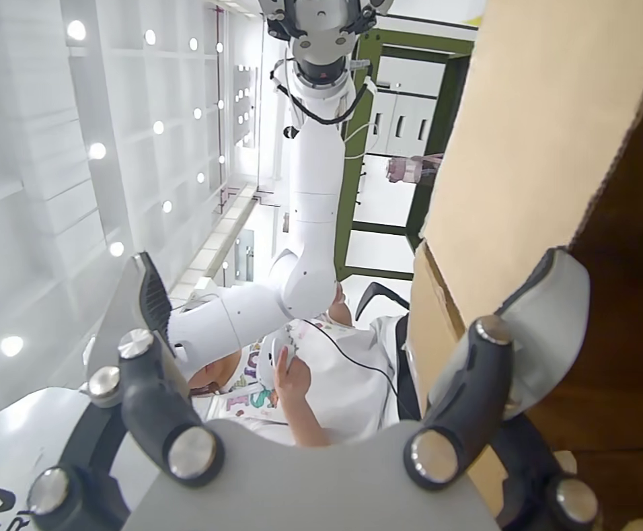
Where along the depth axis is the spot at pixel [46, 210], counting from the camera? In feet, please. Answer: The spot at pixel [46, 210] is at a depth of 12.9 feet.
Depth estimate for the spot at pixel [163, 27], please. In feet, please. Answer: Relative to the camera, the spot at pixel [163, 27] sits at a depth of 16.4 feet.
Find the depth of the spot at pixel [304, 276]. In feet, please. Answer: The spot at pixel [304, 276] appears at a camera distance of 1.7 feet.
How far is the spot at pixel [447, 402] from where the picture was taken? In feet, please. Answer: The distance from the camera to the spot at pixel [447, 402] is 0.2 feet.
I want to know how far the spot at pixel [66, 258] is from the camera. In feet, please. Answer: The camera sees the spot at pixel [66, 258] at a depth of 14.0 feet.
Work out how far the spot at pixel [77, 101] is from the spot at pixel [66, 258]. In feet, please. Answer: The spot at pixel [66, 258] lies at a distance from the spot at pixel [77, 101] of about 7.2 feet.
